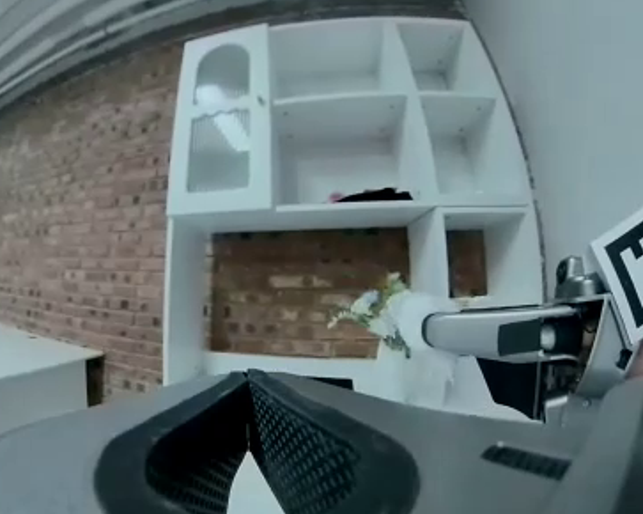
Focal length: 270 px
distant one of point (440, 404), point (353, 337) ... point (353, 337)
point (96, 43) distance from lens (cm) ... 96.2
point (29, 41) observed depth (cm) ... 68.9
dist point (440, 404) to point (116, 64) (cm) ... 205.1
lens-to-point (48, 94) distance (cm) ... 97.1
point (46, 202) distance from lens (cm) ... 90.2
point (116, 64) depth (from camera) (cm) ... 99.7
